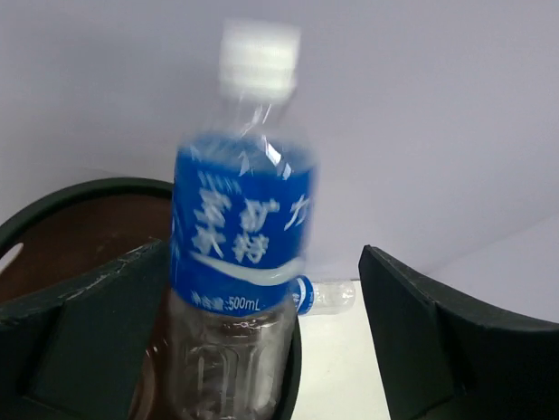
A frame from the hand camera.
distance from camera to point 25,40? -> About 0.160m.
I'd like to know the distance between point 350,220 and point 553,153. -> About 0.254m.
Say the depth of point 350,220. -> About 0.440m.
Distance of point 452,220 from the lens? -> About 0.545m.
